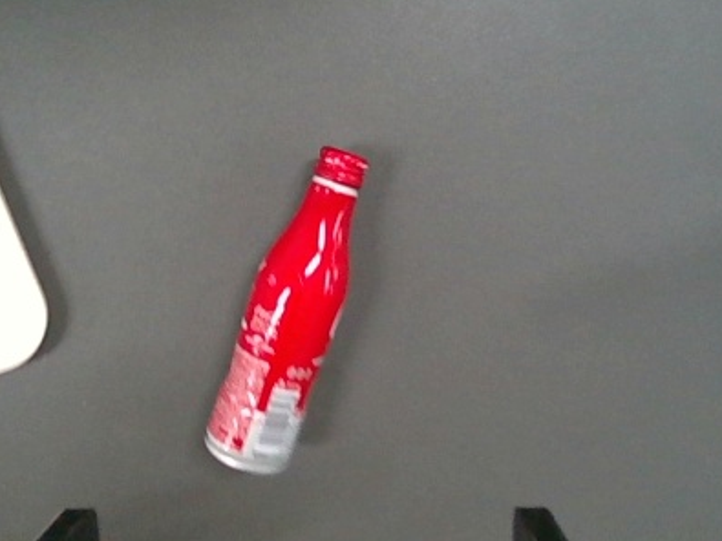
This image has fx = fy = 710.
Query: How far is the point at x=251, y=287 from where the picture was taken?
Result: 0.425 meters
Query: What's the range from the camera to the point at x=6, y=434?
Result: 0.422 meters
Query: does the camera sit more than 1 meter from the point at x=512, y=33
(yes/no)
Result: no
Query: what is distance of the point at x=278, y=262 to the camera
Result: 0.386 meters
